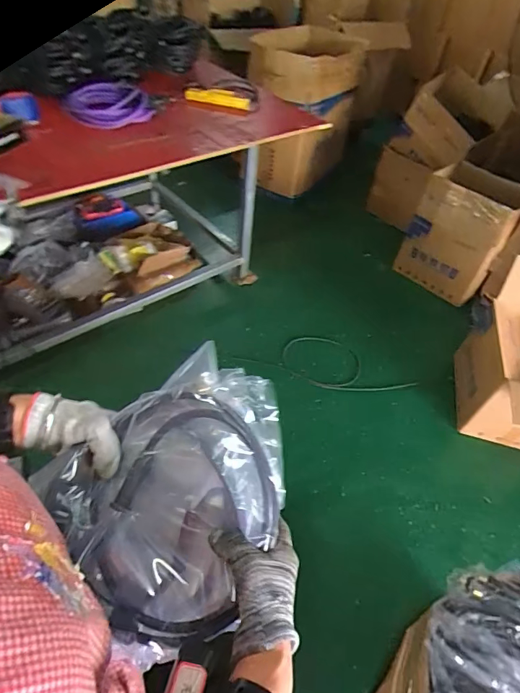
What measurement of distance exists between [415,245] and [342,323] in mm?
537

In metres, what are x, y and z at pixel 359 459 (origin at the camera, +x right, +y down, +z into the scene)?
(0.348, 0.396, 1.454)

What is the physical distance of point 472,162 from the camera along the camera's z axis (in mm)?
1971

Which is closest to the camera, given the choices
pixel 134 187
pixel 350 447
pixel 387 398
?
pixel 350 447

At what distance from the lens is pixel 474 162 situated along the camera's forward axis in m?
1.963

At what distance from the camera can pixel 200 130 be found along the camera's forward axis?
1371mm

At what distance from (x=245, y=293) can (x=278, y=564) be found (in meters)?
1.603

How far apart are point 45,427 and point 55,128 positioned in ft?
4.133

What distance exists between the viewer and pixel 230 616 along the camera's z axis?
0.367 metres

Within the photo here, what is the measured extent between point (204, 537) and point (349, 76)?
101.08 inches

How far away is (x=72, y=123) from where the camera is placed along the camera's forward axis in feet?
4.332

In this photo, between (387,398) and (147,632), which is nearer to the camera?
(147,632)

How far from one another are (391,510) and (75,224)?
5.804 feet

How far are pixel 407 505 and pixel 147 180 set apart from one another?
1859 millimetres

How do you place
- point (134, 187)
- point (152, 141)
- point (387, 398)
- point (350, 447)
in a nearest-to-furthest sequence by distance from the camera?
1. point (152, 141)
2. point (350, 447)
3. point (387, 398)
4. point (134, 187)

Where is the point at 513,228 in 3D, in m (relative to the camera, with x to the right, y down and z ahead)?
(1.075, -0.501, 1.764)

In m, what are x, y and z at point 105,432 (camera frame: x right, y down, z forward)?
(-0.161, 0.090, 0.435)

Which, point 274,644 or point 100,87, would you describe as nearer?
point 274,644

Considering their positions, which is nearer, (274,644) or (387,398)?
(274,644)

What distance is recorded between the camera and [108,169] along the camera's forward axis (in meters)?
1.332

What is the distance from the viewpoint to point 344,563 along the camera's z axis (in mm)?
1332

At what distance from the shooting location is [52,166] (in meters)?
1.344

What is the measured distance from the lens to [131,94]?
1.382 m
